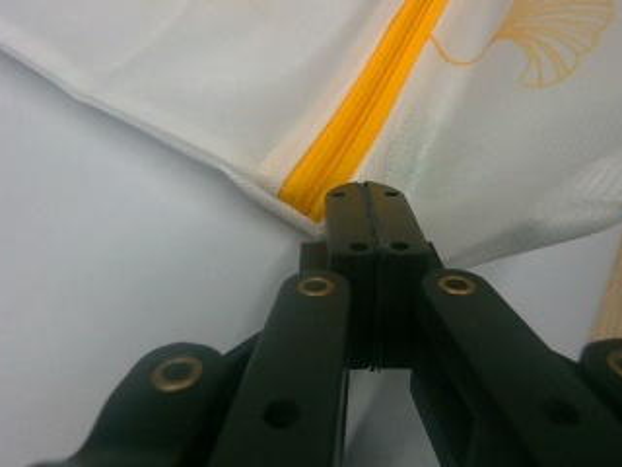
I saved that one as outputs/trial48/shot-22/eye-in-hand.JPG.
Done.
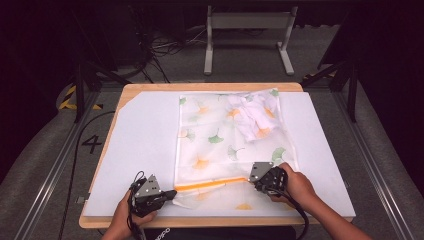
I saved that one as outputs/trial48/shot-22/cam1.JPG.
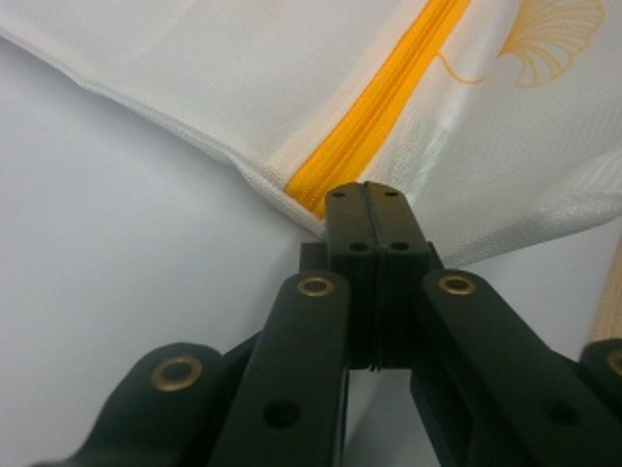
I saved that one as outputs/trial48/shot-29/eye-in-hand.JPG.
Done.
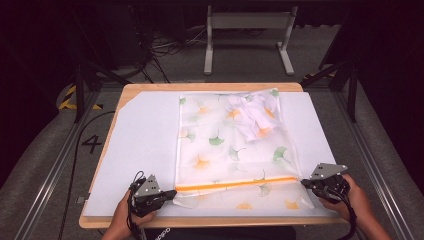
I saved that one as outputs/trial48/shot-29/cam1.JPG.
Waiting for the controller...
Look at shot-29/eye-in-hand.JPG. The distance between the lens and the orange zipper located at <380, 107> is 13 centimetres.
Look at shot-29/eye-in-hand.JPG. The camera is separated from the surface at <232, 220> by 12 centimetres.
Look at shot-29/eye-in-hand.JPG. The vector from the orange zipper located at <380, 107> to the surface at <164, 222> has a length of 7 centimetres.
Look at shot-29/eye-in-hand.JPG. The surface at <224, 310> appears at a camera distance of 10 centimetres.
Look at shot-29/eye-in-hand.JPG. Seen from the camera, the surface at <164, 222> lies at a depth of 12 centimetres.
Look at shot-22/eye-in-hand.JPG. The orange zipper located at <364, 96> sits 13 centimetres from the camera.
